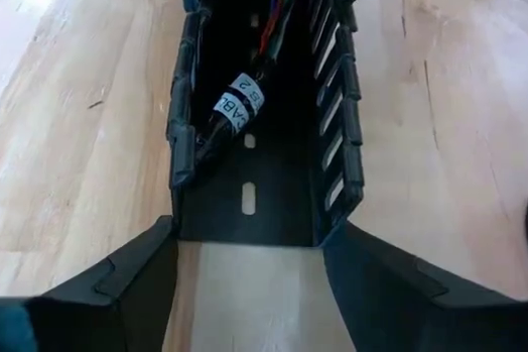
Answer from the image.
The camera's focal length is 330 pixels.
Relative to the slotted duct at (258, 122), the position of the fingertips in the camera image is lower.
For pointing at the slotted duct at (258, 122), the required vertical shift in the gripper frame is up.
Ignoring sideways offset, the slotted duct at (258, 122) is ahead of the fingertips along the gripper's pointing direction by 0.030 m.
